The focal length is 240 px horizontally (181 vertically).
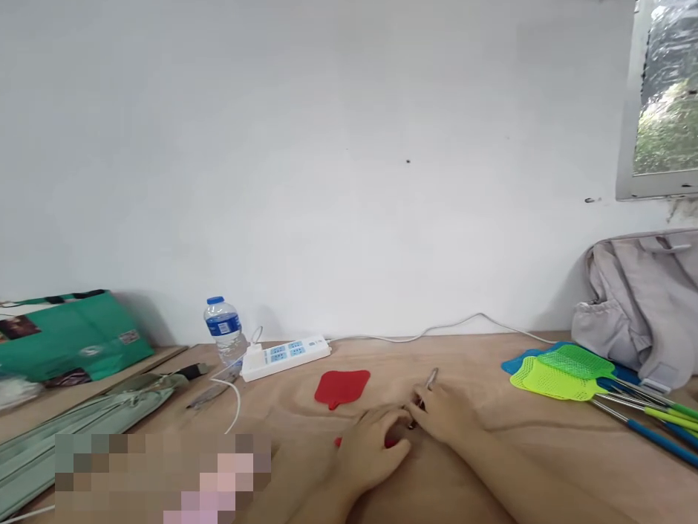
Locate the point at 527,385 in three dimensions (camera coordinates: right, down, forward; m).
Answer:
(0.329, 0.302, 0.382)

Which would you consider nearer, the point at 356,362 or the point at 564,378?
the point at 564,378

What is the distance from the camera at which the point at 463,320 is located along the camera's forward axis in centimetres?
59.9

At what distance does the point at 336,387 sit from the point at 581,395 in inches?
17.36

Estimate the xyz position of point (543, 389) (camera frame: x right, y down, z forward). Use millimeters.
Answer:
(345, 301, 361)

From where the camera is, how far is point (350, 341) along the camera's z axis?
2.184 feet

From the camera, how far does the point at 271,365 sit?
1.962 ft

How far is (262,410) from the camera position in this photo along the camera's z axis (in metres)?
0.471

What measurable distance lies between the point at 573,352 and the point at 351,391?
1.552 ft

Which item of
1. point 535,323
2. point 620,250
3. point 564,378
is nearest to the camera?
point 564,378

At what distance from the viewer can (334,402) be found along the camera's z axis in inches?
17.56

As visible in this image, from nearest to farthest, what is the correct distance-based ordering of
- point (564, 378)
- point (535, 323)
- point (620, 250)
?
1. point (564, 378)
2. point (620, 250)
3. point (535, 323)

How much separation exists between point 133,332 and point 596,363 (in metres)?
1.164

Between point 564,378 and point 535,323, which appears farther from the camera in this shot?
point 535,323

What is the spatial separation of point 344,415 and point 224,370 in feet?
1.164

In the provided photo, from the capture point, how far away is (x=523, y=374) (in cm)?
41.1

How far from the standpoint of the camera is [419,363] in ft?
1.710

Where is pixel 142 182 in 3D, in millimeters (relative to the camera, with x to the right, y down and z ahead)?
(-592, -307, 828)

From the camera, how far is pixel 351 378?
51.1cm

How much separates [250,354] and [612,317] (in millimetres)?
790

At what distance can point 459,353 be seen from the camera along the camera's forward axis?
534mm

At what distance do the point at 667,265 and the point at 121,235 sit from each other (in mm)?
1484

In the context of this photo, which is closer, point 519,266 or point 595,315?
point 595,315
